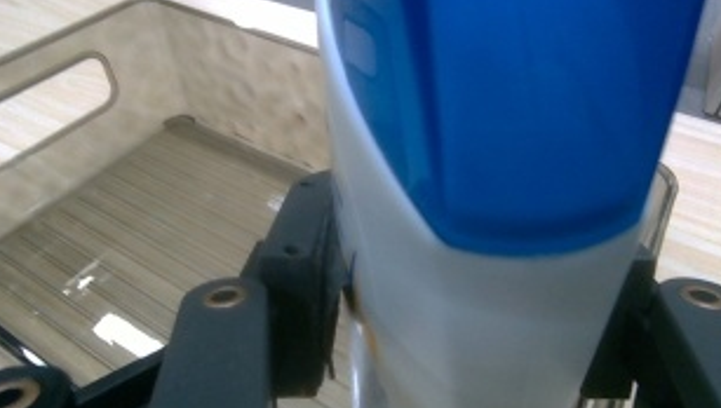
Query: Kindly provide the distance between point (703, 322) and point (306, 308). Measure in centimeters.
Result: 5.3 cm
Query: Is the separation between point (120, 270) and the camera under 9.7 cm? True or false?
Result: False
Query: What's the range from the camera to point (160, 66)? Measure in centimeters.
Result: 28.5 cm
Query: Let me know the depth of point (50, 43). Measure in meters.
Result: 0.232 m
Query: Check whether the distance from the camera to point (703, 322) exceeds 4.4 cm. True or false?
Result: True
